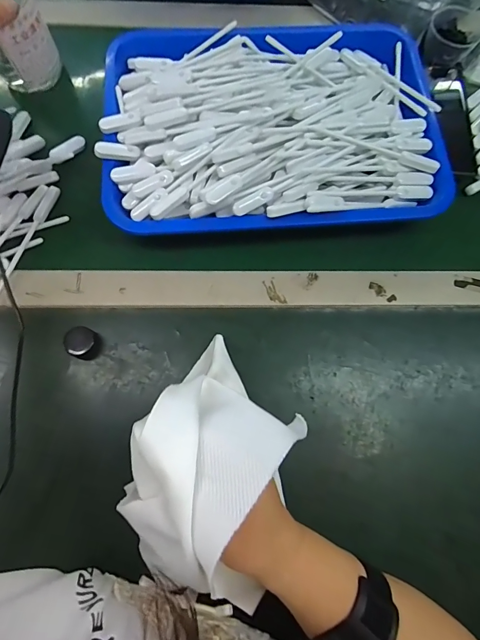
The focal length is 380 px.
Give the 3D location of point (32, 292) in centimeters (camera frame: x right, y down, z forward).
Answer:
(-21.4, -2.8, 38.7)

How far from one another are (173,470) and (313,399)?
6.70 inches

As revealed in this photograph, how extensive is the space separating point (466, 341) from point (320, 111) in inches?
11.39

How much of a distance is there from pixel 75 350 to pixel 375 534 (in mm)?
325

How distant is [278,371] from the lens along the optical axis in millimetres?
379

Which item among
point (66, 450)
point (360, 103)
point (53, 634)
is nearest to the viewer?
point (53, 634)

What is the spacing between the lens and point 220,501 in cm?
23.9

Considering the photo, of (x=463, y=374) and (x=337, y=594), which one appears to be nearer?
(x=337, y=594)

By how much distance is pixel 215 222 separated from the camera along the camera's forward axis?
1.249 ft

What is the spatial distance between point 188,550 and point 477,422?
0.29m

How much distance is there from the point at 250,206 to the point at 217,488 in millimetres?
261

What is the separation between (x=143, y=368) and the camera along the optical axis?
14.49 inches

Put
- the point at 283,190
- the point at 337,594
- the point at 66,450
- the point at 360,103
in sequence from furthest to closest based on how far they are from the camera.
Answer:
1. the point at 360,103
2. the point at 283,190
3. the point at 66,450
4. the point at 337,594

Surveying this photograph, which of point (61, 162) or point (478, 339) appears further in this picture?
point (61, 162)

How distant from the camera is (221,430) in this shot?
0.27m

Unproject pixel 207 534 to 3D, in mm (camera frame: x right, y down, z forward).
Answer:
(-20, 133, 233)

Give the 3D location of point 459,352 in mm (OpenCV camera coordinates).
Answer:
(226, 34, 386)

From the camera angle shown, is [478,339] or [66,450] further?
[478,339]

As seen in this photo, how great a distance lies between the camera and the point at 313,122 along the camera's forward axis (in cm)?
39.6

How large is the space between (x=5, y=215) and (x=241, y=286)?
26.3 centimetres

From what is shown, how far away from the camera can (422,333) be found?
387mm

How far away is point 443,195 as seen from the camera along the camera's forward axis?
0.40 metres

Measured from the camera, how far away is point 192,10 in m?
0.53
